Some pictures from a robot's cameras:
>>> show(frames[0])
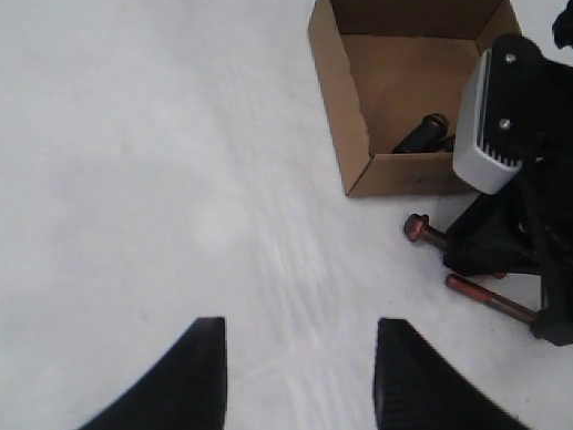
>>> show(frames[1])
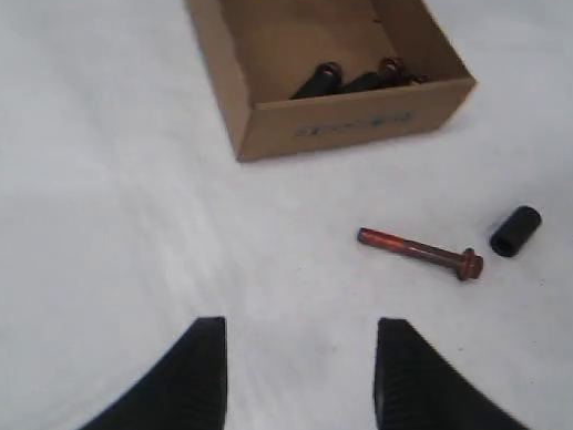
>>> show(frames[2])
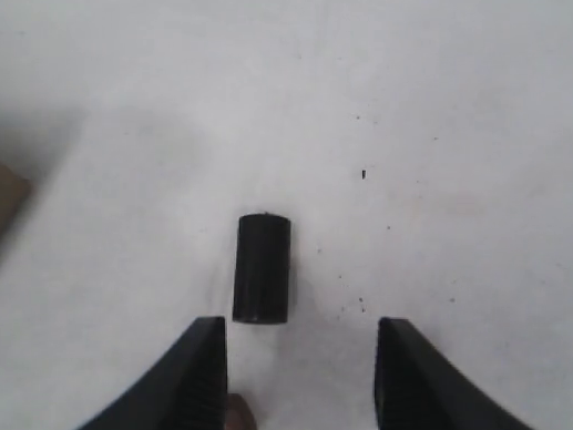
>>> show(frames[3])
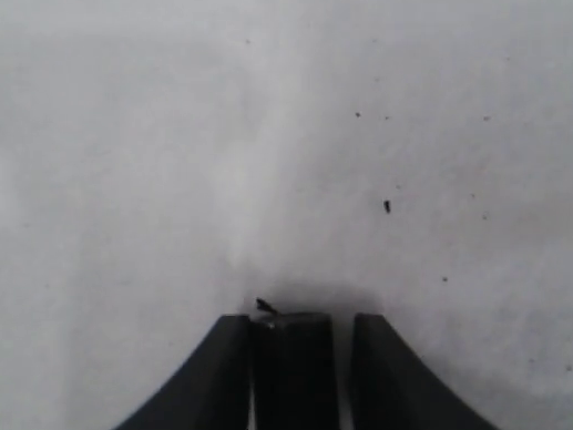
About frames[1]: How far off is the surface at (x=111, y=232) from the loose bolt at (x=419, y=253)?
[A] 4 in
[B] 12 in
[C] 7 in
C
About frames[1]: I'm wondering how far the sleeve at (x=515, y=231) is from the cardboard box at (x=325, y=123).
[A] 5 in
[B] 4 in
A
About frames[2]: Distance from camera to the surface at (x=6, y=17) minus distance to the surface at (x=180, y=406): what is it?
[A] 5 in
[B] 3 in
A
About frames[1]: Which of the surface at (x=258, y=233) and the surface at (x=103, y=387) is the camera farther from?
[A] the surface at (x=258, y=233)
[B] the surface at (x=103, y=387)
A
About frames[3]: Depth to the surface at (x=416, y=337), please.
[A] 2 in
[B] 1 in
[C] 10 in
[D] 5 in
D
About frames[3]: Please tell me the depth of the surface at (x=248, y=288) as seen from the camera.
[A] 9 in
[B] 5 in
B
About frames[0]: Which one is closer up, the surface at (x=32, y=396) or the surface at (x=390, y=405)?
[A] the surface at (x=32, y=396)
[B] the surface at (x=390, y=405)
B
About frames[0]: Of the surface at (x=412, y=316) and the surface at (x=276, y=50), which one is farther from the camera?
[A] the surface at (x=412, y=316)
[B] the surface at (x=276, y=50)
B
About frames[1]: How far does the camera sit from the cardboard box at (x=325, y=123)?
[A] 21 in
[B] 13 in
B
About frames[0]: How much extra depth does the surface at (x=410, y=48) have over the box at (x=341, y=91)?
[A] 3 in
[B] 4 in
A
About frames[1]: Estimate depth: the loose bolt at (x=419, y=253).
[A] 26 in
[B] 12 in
B
